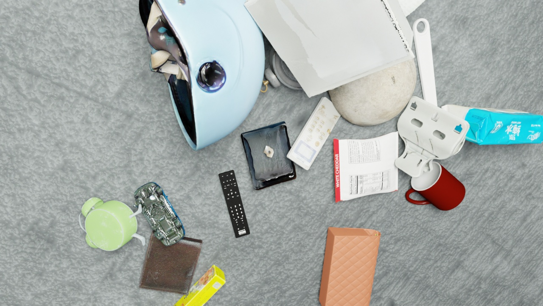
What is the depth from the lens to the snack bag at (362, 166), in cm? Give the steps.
Edges: (397, 132), (336, 202)
Actual size across the view ≈ 18.7 cm
Size in pixels = √((397 − 336)² + (202 − 132)²) = 93 px
Focal length ≈ 390 px
Distance = focal length × actual size ÷ size in pixels = 390 × 18.7 ÷ 93 = 78.4 cm
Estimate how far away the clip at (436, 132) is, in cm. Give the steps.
Edges: (441, 108), (408, 175)
Actual size across the view ≈ 14.5 cm
Size in pixels = √((441 − 408)² + (175 − 108)²) = 75 px
Distance = focal length × actual size ÷ size in pixels = 390 × 14.5 ÷ 75 = 75.4 cm
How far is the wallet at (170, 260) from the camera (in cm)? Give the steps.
Edges: (184, 237), (174, 292)
Actual size across the view ≈ 10.9 cm
Size in pixels = √((184 − 174)² + (292 − 237)²) = 56 px
Distance = focal length × actual size ÷ size in pixels = 390 × 10.9 ÷ 56 = 75.9 cm
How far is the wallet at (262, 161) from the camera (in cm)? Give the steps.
Edges: (262, 127), (277, 183)
Actual size across the view ≈ 11.1 cm
Size in pixels = √((277 − 262)² + (183 − 127)²) = 58 px
Distance = focal length × actual size ÷ size in pixels = 390 × 11.1 ÷ 58 = 74.6 cm
